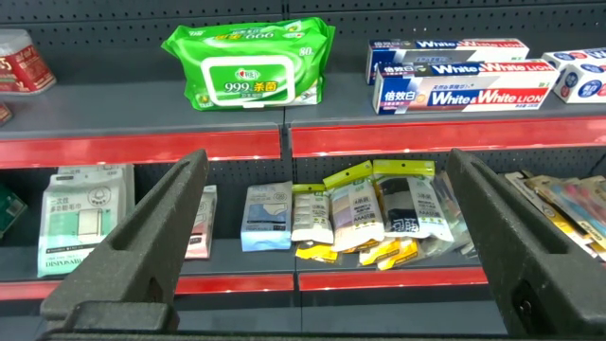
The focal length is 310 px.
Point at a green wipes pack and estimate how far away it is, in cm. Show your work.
Pixel: (248, 66)
Edge pixels: (183, 69), (326, 60)
Apparent span = √((326 - 183)² + (69 - 60)²) = 143 px
True span ≈ 18.4 cm
Distance from the camera = focal length × true span / apparent span = 310 × 18.4 / 143 = 39.9 cm
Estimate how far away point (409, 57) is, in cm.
46.1
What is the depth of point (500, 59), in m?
0.460
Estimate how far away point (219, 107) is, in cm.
44.9
